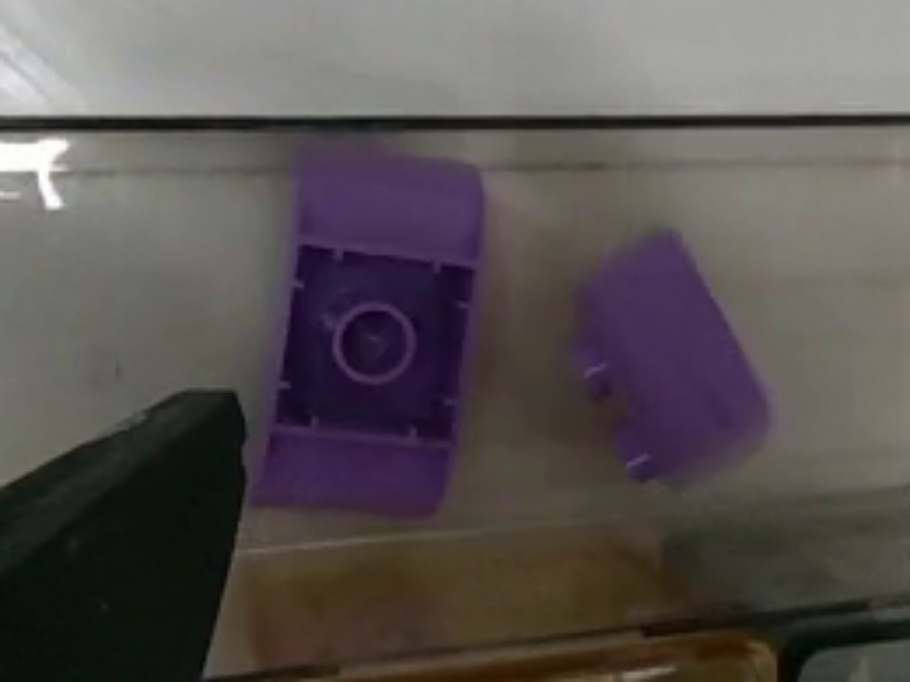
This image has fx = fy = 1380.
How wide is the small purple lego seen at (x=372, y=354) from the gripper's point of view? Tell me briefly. Maybe 1.2in.
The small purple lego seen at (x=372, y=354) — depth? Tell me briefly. 8.7in, roughly.
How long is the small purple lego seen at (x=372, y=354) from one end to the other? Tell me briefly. Estimated 2.3in.
